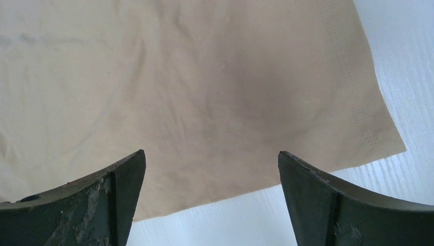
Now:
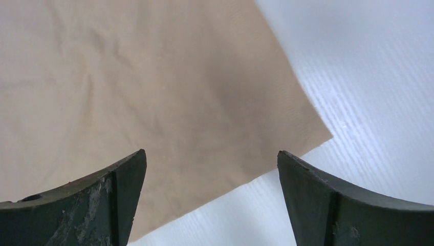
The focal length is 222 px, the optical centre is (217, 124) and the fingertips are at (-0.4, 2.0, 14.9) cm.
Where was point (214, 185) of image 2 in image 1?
[257, 177]
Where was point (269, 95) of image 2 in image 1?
[340, 93]
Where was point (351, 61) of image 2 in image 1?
out of view
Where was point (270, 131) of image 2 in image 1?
[332, 132]
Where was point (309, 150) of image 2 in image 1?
[373, 160]
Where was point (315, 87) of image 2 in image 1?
[397, 93]
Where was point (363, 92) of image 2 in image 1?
out of view
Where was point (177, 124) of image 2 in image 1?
[229, 107]
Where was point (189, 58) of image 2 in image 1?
[256, 39]
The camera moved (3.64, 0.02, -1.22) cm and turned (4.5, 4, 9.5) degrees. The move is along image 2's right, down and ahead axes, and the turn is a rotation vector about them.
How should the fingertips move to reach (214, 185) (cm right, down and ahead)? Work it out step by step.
Match in image 1: (257, 177)
Lens distortion: small
Corrected for the turn = (257, 177) rotated by (-4.5, -4, -9.5) degrees = (252, 189)
Parallax in x = 252 - 214 = 38 px
Pixels from centre = 252 - 217 = 35 px
Depth = (focal length * move right - pixels from centre * move ahead) / parallax = (222 * 3.64 - 35 * (-1.22)) / 38 = (808.08 - (-42.7)) / 38 = 850.78 / 38 = 22.4 cm
Right of the camera = (x - centre x) * depth / focal length = (214 - 217) * 22.4 / 222 = -0.3 cm
Down from the camera = (y - centre y) * depth / focal length = (185 - 124) * 22.4 / 222 = 6.2 cm
From the fingertips = (right, down, depth) - fingertips = (-0.3, 6.2, 22.4) - (-0.4, 2.0, 14.9) = (0.1, 4.2, 7.5) cm
Is that point where the fingertips would close? no
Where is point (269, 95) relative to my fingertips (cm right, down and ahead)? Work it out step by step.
Match in image 1: (340, 93)
Lens distortion: small
Corrected for the turn = (340, 93) rotated by (-4.5, -4, -9.5) degrees = (314, 94)
Parallax in x = 314 - 269 = 45 px
Pixels from centre = 314 - 217 = 97 px
Depth = (focal length * move right - pixels from centre * move ahead) / parallax = (222 * 3.64 - 97 * (-1.22)) / 45 = (808.08 - (-118.34)) / 45 = 926.42 / 45 = 20.6 cm
Right of the camera = (x - centre x) * depth / focal length = (269 - 217) * 20.6 / 222 = 4.8 cm
Down from the camera = (y - centre y) * depth / focal length = (95 - 124) * 20.6 / 222 = -2.7 cm
From the fingertips = (right, down, depth) - fingertips = (4.8, -2.7, 20.6) - (-0.4, 2.0, 14.9) = (5.2, -4.7, 5.7) cm
Is that point where the fingertips would close? no
